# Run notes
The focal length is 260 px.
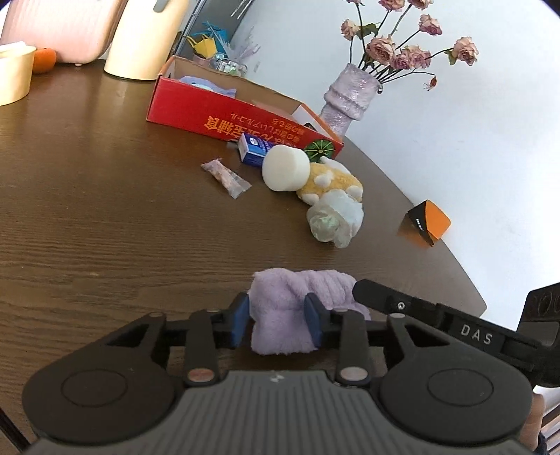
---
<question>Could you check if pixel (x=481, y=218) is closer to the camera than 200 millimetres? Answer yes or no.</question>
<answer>No.</answer>
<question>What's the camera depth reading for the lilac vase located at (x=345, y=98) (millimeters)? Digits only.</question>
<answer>677</answer>
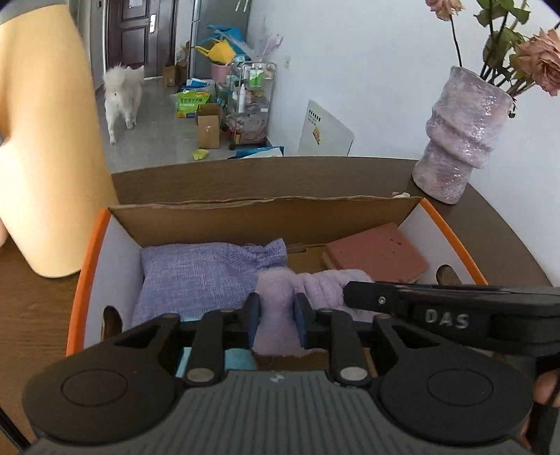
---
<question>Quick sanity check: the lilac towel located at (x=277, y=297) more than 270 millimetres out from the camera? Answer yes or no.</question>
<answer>No.</answer>
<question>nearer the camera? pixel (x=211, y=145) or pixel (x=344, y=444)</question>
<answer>pixel (x=344, y=444)</answer>
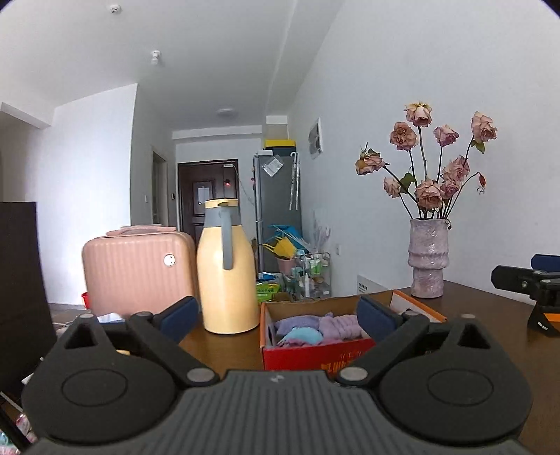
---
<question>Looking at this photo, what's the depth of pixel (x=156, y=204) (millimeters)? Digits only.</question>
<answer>3756</answer>
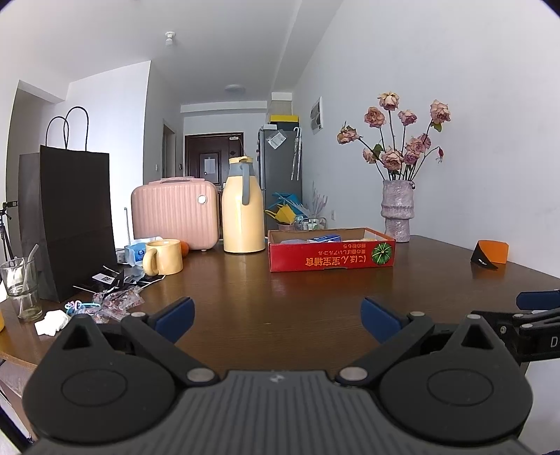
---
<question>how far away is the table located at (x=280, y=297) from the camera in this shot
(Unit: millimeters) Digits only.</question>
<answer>482</answer>
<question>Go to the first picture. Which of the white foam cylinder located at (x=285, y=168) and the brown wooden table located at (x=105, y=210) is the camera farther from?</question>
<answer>white foam cylinder</answer>
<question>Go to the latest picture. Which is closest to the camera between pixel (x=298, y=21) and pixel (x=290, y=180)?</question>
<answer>pixel (x=298, y=21)</answer>
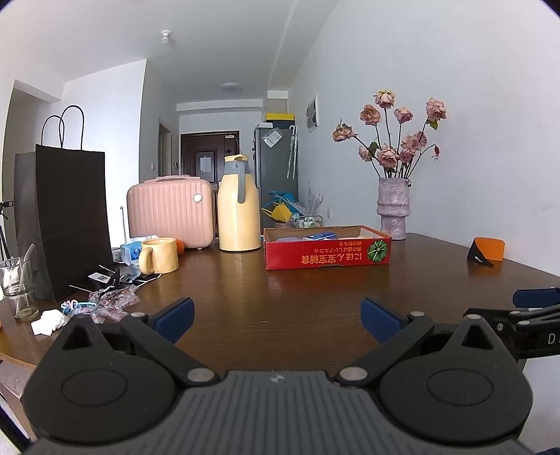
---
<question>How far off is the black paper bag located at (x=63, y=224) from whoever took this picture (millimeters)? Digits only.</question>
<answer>420</answer>
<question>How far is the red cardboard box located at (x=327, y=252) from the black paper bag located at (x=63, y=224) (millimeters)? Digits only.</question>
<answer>623</answer>
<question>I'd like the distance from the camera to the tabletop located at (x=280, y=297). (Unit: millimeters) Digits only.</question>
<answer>471</answer>
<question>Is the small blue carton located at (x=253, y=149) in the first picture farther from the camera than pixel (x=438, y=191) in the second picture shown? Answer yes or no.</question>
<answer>No.</answer>
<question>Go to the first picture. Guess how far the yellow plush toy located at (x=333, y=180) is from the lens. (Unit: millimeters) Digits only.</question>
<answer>332</answer>
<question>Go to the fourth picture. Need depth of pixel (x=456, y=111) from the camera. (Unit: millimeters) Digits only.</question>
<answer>759</answer>
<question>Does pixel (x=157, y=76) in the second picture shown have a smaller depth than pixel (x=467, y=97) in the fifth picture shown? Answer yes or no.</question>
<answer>No.</answer>
